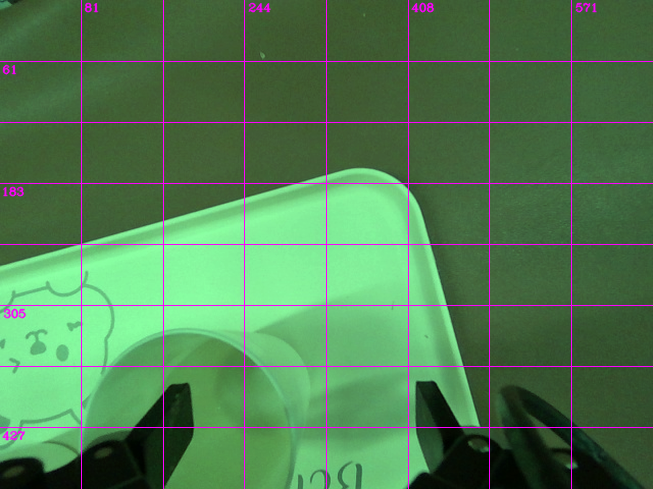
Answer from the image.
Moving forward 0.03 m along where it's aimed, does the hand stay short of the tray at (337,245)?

Yes.

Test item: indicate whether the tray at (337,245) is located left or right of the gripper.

Right.

